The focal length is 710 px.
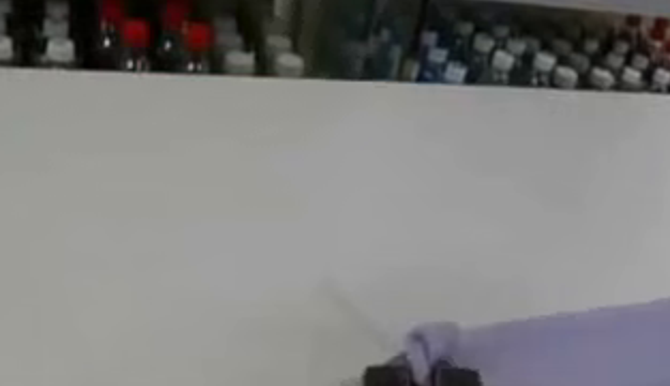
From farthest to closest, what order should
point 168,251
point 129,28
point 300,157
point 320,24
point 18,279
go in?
point 320,24, point 129,28, point 300,157, point 168,251, point 18,279

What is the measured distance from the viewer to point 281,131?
34.4 cm

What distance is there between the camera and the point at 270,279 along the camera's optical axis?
0.255 metres

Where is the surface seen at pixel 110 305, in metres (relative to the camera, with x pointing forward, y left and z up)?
(0.229, 0.072, -0.036)

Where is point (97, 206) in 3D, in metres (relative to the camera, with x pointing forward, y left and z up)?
(0.269, 0.089, -0.005)

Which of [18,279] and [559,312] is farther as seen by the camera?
[559,312]

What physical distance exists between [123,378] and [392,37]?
2.432 ft

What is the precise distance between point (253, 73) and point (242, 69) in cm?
3.6

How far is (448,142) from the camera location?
0.370 meters

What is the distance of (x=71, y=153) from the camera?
295 millimetres

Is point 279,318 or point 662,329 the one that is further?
point 662,329

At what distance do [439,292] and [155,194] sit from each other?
0.118m

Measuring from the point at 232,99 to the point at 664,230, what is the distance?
0.224 m

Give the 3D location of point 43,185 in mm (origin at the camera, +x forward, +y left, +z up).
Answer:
(274, 110, 3)

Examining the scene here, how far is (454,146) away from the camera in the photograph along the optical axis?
36.7 cm

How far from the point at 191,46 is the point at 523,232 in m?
0.672

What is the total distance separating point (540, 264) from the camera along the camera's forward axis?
29.5 centimetres

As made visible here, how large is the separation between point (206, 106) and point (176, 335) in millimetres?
154

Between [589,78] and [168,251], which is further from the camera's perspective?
[589,78]

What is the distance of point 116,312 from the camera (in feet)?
0.744

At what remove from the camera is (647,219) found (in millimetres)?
345

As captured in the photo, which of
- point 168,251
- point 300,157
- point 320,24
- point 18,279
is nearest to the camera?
point 18,279

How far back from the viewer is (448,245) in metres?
0.292
